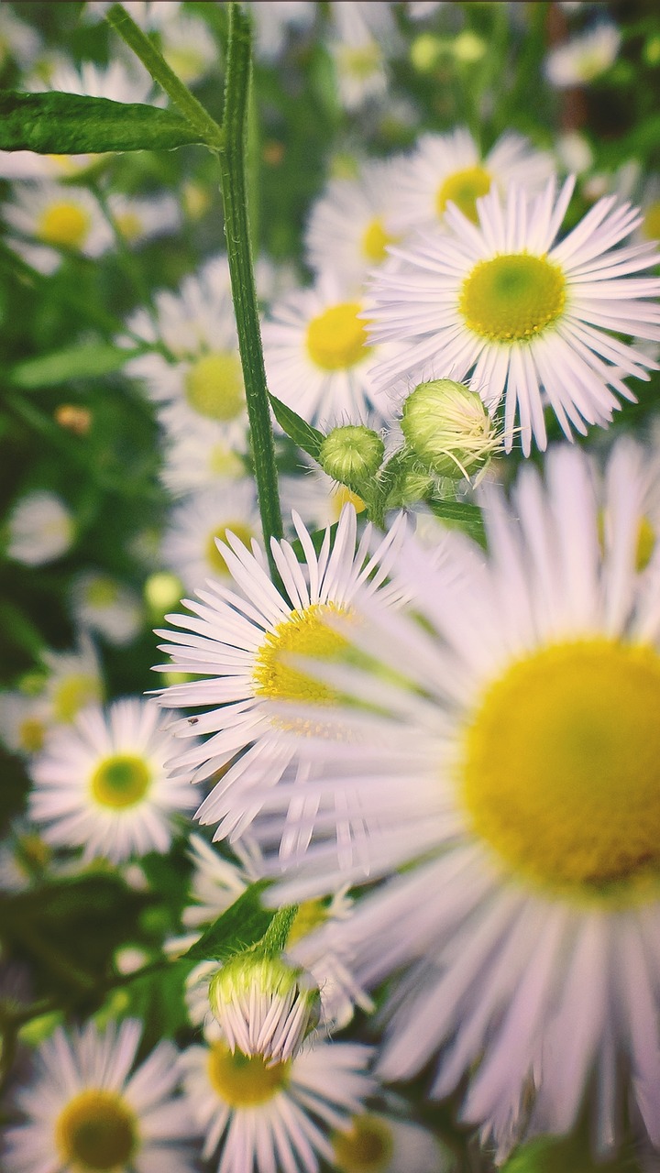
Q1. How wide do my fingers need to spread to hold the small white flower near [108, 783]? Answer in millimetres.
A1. 15 millimetres.

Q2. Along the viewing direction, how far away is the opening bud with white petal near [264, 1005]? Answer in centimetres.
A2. 6.2 centimetres.

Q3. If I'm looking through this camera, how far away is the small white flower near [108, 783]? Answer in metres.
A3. 0.102 metres.

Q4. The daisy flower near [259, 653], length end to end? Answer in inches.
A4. 0.8 inches.

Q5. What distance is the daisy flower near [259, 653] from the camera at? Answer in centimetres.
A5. 6.8 centimetres.

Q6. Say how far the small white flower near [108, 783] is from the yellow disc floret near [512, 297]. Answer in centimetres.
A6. 5.7 centimetres.

